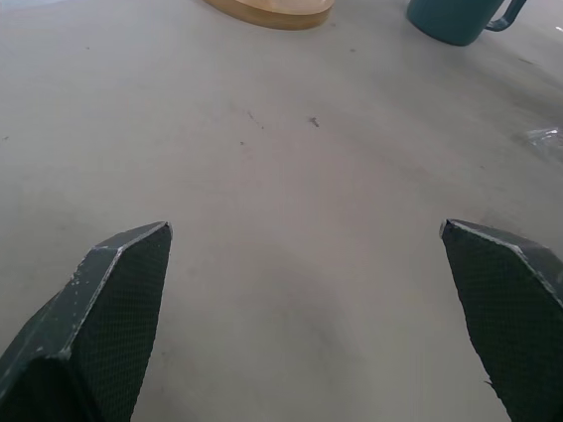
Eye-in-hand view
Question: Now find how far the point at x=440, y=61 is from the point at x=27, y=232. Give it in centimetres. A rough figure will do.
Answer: Roughly 33 centimetres in a straight line.

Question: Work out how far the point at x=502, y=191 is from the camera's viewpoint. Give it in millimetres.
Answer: Its depth is about 238 millimetres.

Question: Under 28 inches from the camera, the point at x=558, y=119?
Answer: Yes.

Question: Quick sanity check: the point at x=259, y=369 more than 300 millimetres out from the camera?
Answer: No.

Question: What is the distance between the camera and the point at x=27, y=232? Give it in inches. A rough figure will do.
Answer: Roughly 5 inches.

